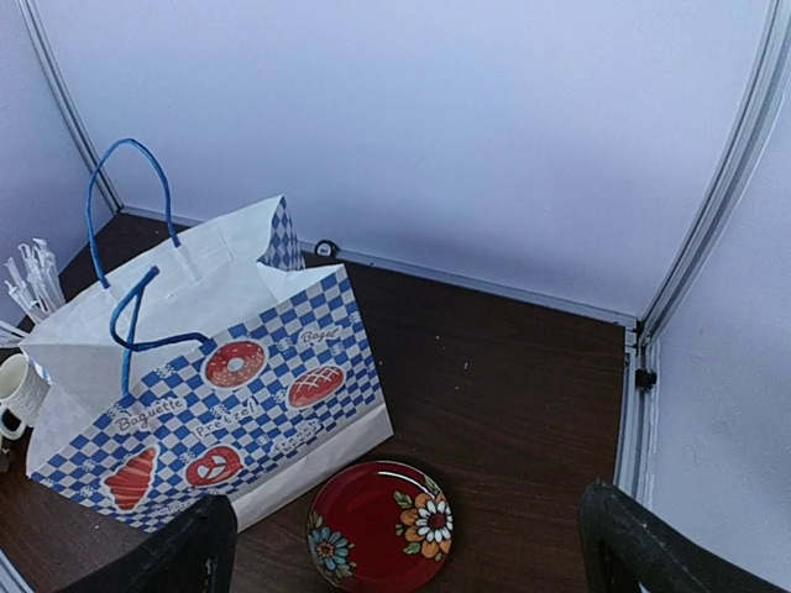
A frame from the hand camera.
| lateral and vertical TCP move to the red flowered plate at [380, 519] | Left by 3 cm and down by 30 cm. |
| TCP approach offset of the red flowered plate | 22 cm. |
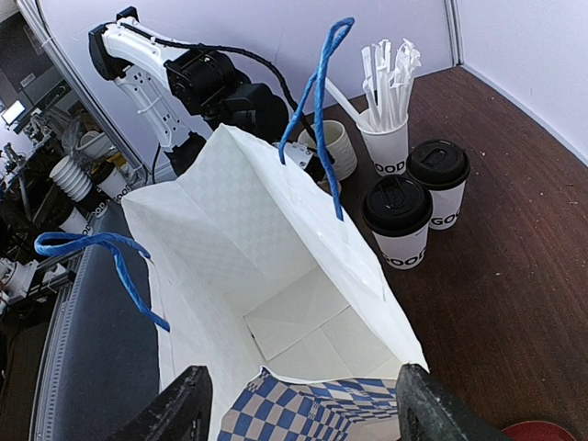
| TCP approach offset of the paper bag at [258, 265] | 28 cm. |
